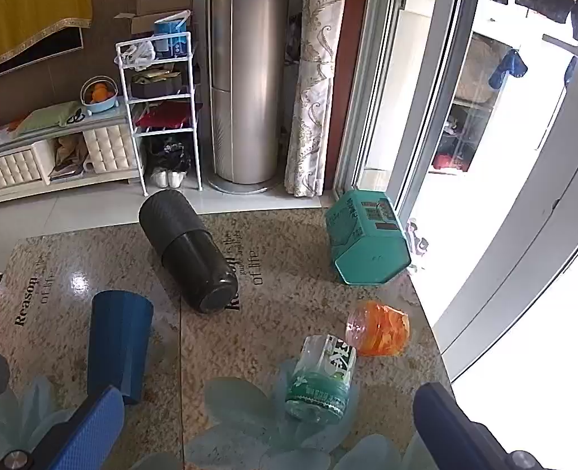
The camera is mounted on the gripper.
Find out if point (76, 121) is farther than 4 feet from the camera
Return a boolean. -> True
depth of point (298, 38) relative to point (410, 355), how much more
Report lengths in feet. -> Approximately 3 feet
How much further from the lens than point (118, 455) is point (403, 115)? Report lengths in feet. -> Approximately 4 feet
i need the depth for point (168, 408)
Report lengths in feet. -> Approximately 1 foot
